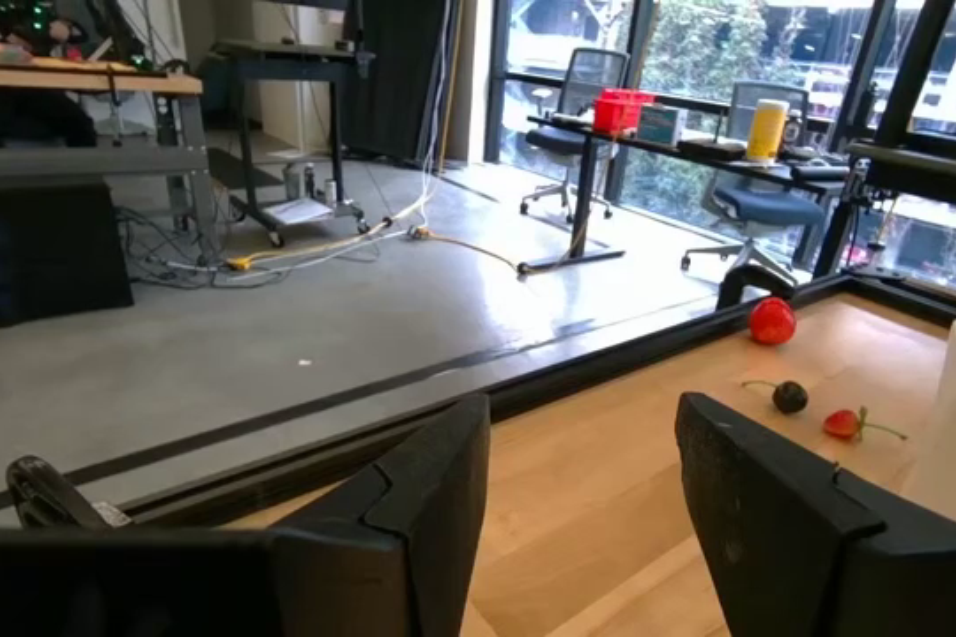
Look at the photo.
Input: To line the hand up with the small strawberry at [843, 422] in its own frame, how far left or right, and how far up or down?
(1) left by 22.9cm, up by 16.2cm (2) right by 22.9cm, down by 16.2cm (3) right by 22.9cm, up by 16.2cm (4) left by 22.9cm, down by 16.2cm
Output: (2) right by 22.9cm, down by 16.2cm
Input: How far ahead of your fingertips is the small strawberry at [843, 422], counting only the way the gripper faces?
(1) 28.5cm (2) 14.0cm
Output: (1) 28.5cm
